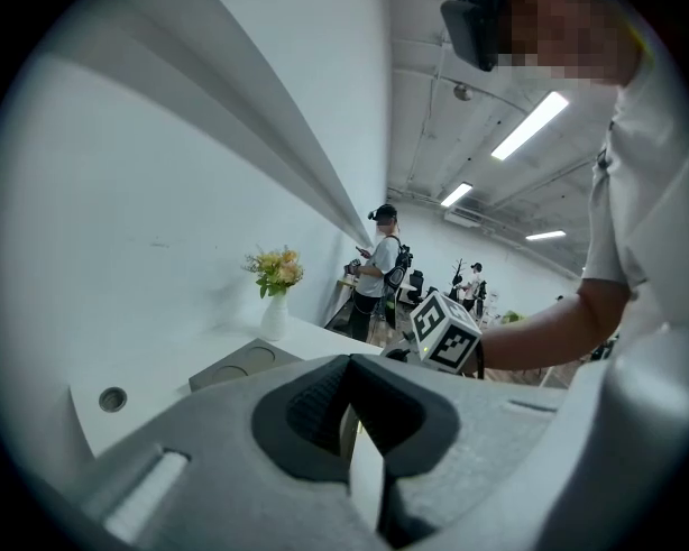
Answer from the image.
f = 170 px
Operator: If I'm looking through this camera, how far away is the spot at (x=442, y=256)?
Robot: 4.31 m.
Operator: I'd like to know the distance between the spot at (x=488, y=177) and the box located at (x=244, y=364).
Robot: 4.29 m.
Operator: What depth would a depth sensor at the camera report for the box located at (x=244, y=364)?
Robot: 0.36 m.
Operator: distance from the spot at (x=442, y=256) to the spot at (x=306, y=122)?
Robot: 4.82 m.
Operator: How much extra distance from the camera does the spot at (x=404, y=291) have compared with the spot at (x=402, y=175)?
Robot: 1.08 m.
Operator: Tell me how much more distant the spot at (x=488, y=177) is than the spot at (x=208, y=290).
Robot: 1.99 m.
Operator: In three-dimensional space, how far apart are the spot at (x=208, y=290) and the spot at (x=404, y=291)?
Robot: 4.45 m.
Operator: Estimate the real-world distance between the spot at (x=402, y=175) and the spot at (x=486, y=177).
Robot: 1.76 m.
